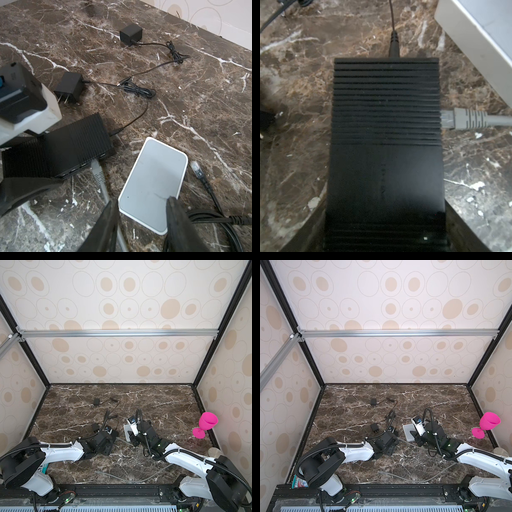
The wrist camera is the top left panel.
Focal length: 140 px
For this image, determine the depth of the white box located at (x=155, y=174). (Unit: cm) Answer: About 19.3 cm.
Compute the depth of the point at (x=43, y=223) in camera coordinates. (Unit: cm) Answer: About 19.7 cm.
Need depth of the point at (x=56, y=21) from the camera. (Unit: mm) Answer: About 421 mm.
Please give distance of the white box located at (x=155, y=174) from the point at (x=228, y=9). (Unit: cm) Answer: About 47.3 cm.
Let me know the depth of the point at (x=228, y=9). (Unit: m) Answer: About 0.359 m.
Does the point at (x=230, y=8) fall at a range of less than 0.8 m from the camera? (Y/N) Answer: Y.
